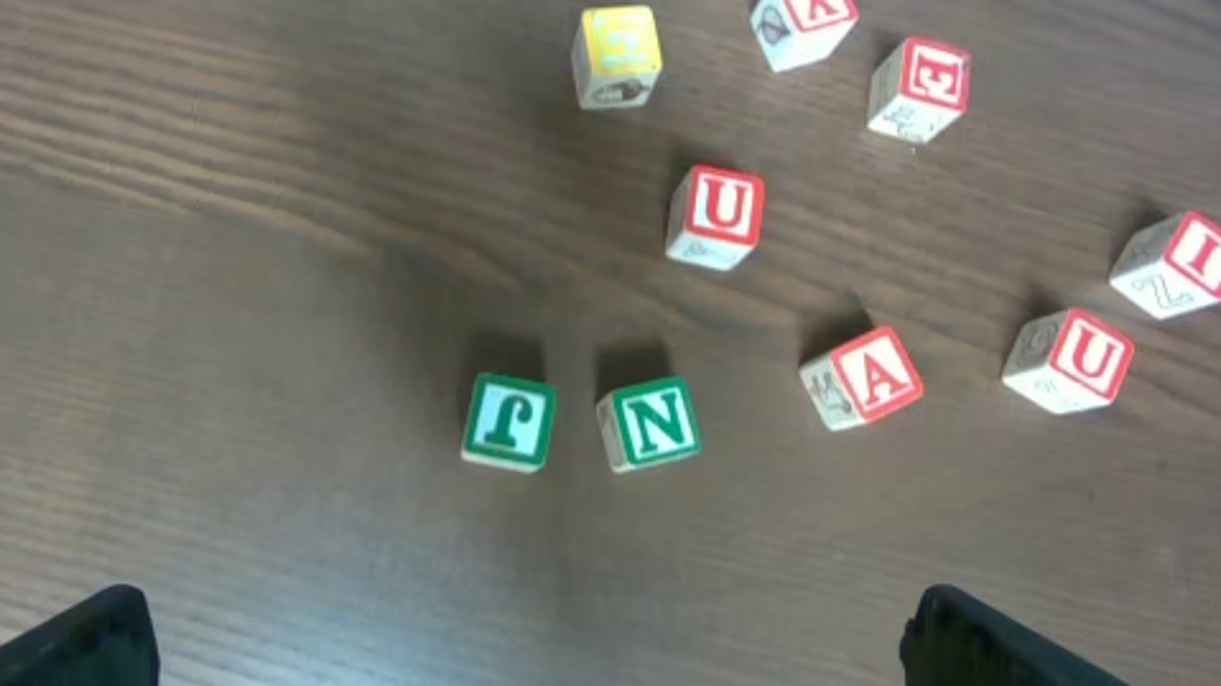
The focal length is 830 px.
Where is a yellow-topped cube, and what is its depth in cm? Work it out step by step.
Pixel: (615, 57)
Edge pixels: (614, 10), (620, 106)
Size in the image = √((620 − 614)² + (106 − 10)²) = 96 px
Physical size ≈ 4.0 cm
Depth = focal length × physical size / size in the image = 830 × 4.0 / 96 = 34.6 cm
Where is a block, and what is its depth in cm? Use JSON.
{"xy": [1176, 269], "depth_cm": 34.5}
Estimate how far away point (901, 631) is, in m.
0.330
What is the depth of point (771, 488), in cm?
33.9
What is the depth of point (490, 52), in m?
0.373
